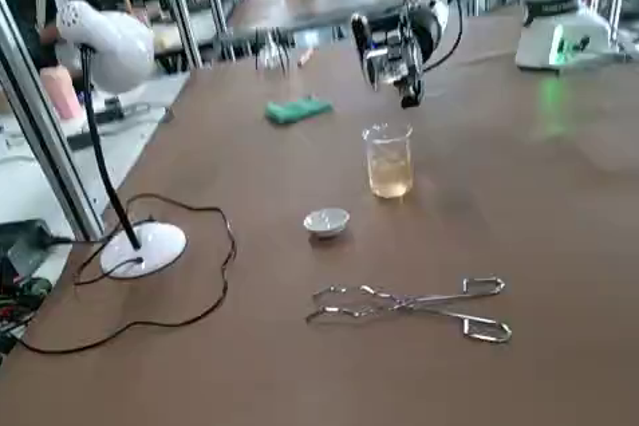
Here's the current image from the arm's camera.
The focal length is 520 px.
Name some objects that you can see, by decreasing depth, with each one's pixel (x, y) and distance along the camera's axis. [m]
- green cloth: [288, 113]; 1.244 m
- glass beaker: [387, 146]; 0.792 m
- small white bowl: [328, 221]; 0.765 m
- white desk lamp: [117, 50]; 0.701 m

